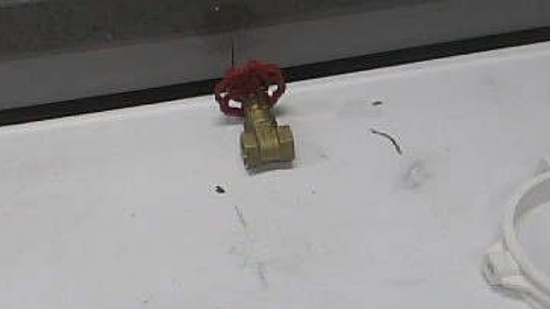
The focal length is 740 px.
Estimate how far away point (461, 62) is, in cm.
58.2
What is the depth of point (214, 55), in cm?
55.8
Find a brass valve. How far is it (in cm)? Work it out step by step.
Position in the image: (265, 141)
Endpoints: (245, 65), (262, 163)
Size in the image = √((262 - 245)² + (163 - 65)²) = 99 px
Real size ≈ 7.1 cm
Depth = focal length · real size / size in the image = 740 · 7.1 / 99 = 53.1 cm
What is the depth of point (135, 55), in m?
0.546
